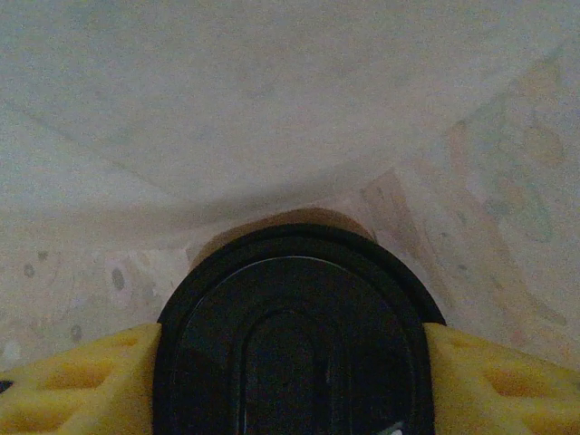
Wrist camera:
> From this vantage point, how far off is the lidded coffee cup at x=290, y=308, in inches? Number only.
3.4
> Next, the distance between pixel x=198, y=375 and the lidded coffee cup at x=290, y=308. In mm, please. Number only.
26
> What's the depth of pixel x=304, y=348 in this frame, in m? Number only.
0.083
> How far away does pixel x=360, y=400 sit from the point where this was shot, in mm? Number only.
81
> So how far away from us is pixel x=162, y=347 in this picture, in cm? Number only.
9.0
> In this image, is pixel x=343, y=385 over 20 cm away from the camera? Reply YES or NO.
NO.
